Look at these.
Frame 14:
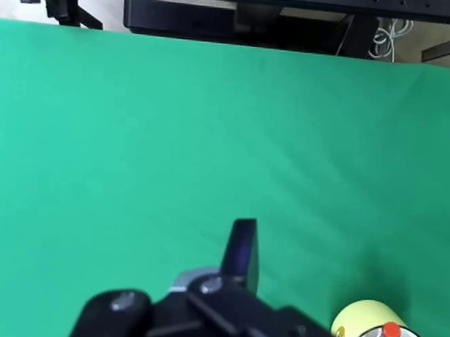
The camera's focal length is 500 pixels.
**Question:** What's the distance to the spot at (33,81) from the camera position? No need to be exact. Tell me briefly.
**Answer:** 539mm from the camera.

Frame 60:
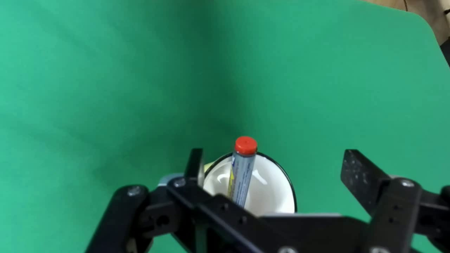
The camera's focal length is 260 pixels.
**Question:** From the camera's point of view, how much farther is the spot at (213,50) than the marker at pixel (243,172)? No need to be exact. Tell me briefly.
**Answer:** 126mm.

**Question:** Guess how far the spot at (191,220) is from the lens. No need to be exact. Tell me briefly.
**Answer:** 99mm from the camera.

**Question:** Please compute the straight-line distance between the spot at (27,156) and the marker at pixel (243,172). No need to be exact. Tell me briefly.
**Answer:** 192mm or so.

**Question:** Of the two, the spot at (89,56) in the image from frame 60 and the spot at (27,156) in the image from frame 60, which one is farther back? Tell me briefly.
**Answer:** The spot at (89,56) in the image from frame 60 is farther.

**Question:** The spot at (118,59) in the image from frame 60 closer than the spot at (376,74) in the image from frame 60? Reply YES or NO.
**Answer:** YES

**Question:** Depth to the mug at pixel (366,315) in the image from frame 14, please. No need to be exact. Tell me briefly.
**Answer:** Depth: 522mm.

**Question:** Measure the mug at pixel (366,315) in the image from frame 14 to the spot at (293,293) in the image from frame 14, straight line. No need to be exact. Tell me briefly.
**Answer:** I'd say 87mm.

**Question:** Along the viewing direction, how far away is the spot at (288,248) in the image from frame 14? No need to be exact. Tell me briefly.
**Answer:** Looks like 558mm.

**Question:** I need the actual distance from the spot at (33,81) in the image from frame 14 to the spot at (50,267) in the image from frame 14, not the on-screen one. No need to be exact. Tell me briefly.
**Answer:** 195mm or so.

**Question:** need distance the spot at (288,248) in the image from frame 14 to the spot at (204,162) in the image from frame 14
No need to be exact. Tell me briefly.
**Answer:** 135mm or so.

